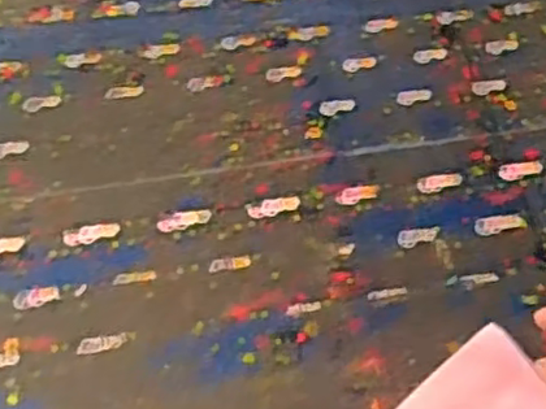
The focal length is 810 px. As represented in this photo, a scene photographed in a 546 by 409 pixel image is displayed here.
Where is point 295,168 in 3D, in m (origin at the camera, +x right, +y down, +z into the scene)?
(0.021, -0.033, 0.733)

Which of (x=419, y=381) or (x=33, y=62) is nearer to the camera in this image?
(x=419, y=381)

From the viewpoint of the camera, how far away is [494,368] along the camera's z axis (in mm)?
606

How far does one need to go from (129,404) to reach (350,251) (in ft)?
0.685

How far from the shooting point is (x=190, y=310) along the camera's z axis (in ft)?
2.170

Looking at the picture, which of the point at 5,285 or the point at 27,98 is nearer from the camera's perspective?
the point at 5,285

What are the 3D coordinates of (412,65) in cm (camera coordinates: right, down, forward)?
(14.2, -14.1, 80.2)

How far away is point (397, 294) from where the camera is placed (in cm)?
66.2

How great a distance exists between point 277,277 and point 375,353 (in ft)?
0.330

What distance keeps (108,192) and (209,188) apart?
0.089m

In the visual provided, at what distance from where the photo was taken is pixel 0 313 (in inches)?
26.32

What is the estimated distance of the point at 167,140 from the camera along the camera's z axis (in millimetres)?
756

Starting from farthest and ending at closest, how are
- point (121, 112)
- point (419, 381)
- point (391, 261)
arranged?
1. point (121, 112)
2. point (391, 261)
3. point (419, 381)

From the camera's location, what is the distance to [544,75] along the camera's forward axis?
30.94 inches

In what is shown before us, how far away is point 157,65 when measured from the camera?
810 mm

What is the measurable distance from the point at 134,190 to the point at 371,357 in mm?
254

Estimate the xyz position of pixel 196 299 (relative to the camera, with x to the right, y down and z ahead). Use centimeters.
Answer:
(-6.0, 7.4, 66.7)

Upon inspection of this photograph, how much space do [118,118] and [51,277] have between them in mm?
171

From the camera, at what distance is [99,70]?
81.0cm

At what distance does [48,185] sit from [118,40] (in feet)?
0.596

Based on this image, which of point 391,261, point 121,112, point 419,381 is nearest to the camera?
point 419,381

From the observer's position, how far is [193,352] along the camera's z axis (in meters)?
0.641

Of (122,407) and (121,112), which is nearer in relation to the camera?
(122,407)
